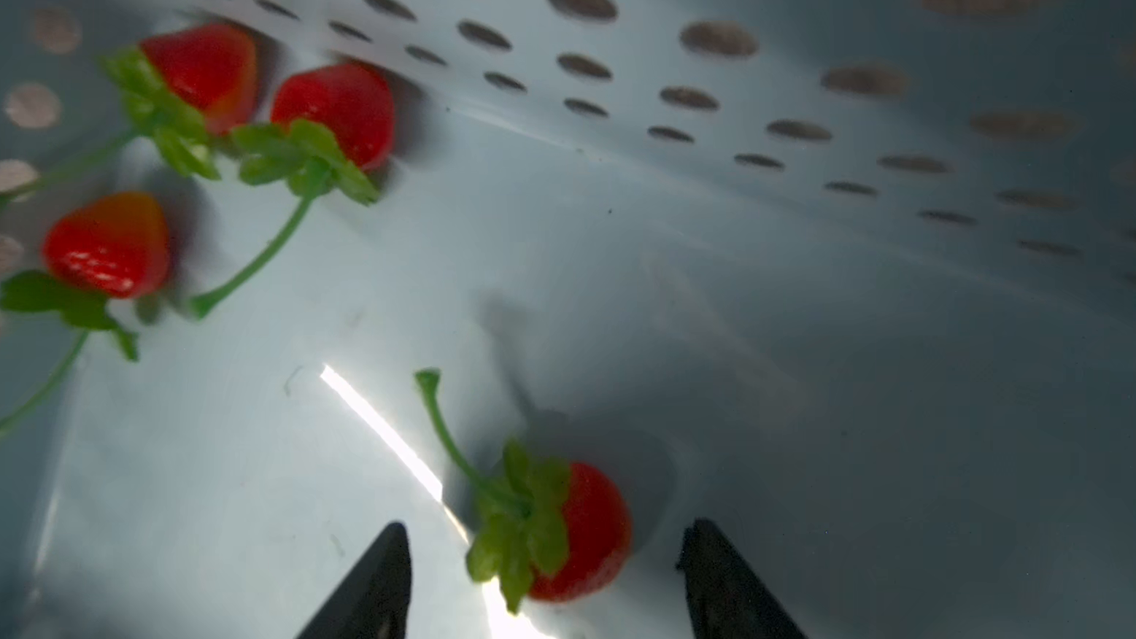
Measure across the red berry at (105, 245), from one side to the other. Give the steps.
Physical size ≈ 2.0 cm
Opposite edges: (95, 202), (119, 297)
Size in pixels = √((119 - 95)² + (297 - 202)²) = 98 px
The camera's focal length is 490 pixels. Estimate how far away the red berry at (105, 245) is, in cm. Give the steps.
Distance from the camera = focal length · physical size / size in pixels = 490 · 2.0 / 98 = 10.0 cm
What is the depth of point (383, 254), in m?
0.110
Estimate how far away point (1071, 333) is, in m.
0.096
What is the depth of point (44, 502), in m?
0.121
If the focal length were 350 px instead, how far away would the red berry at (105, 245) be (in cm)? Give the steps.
Distance from the camera = focal length · physical size / size in pixels = 350 · 2.0 / 98 = 7.1 cm
